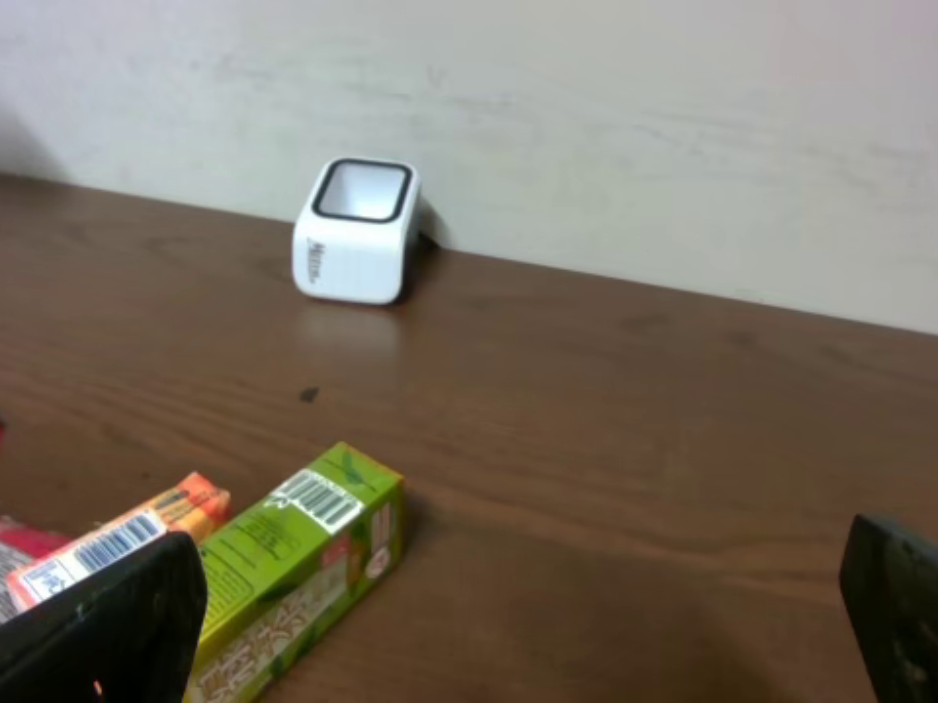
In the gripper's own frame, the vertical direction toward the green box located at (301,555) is down.
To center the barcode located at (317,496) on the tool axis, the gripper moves 0.077 meters to the left and 0.086 meters down.
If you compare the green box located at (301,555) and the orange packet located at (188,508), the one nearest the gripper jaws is the green box.
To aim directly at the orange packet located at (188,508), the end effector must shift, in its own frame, down.
